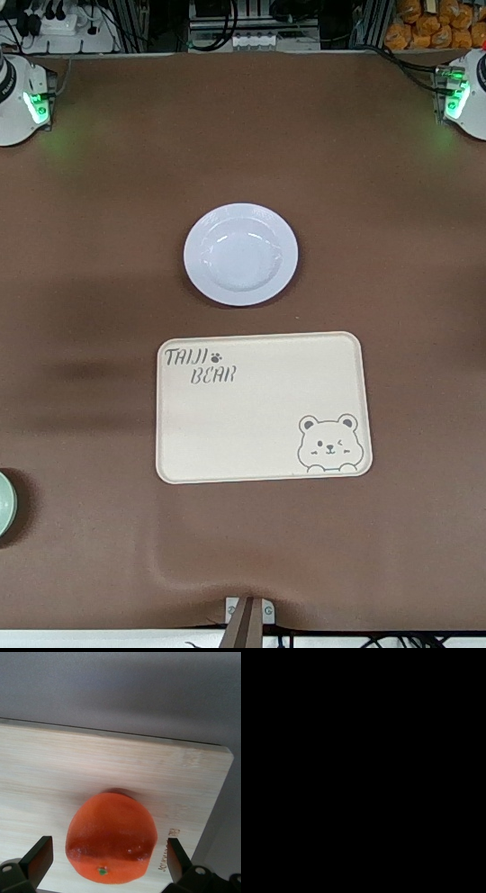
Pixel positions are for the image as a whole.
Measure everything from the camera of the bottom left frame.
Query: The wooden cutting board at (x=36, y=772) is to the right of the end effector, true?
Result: No
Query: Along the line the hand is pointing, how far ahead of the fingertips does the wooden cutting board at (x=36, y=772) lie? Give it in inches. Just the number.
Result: 0.6
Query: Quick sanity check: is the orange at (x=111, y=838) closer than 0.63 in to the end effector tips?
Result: No
